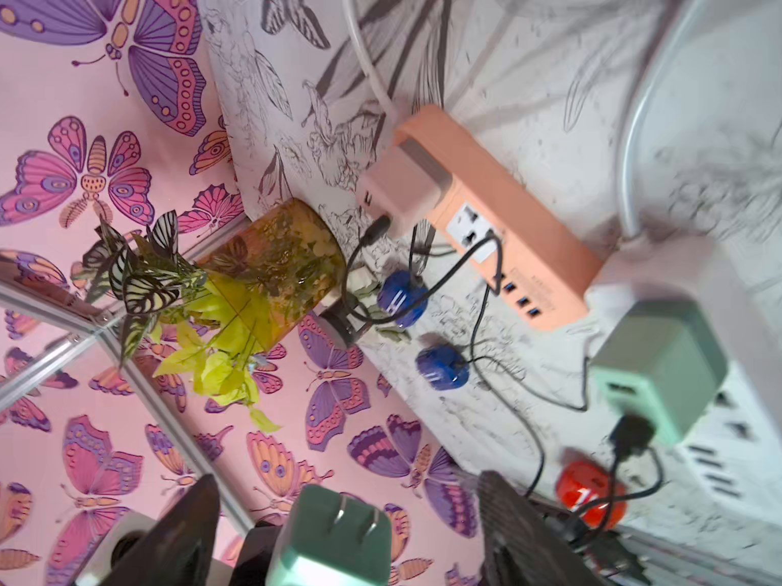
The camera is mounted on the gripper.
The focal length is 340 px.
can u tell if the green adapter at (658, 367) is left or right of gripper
I'm going with right.
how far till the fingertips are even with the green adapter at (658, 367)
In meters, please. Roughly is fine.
Around 0.05 m to go.
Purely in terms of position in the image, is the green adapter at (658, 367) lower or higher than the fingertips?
The green adapter at (658, 367) is higher in the image.
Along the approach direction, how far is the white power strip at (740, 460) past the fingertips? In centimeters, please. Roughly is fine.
Something like 7 cm.
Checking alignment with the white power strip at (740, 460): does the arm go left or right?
For the white power strip at (740, 460), it's right.
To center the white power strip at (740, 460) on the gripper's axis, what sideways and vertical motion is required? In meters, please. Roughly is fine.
Move the gripper 0.21 m to the right and 0.06 m down.
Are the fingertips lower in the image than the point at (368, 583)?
No.
